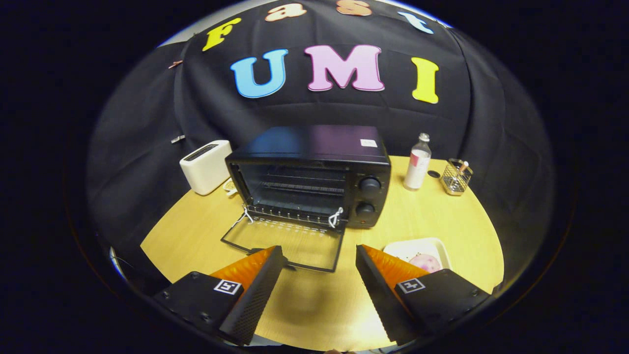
Need depth of the spot at pixel column 317, row 89 from the camera. [inches] Round it. Use a full sentence.
The depth at the spot at pixel column 317, row 89 is 25 inches.
Say how far the wooden tabletop at column 432, row 216 is from the spot at pixel column 230, row 111. [inches] Round it. Use a full sentence.
From the wooden tabletop at column 432, row 216 to the spot at pixel column 230, row 111 it is 41 inches.
Q: distance between the spot at pixel column 208, row 223 and the spot at pixel column 417, row 279, in inches? Round it. Use a full sentence.
The straight-line distance between the spot at pixel column 208, row 223 and the spot at pixel column 417, row 279 is 21 inches.
